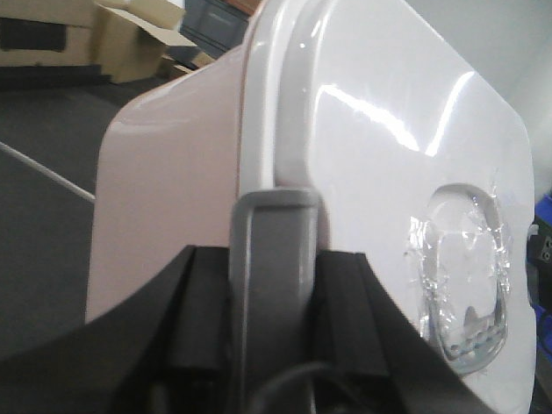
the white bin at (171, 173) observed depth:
16.0 cm
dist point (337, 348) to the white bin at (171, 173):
10.4 cm
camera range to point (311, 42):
12.1 cm
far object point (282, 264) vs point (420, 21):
point (420, 21)
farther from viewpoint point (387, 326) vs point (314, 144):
point (314, 144)
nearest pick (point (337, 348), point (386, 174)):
point (337, 348)
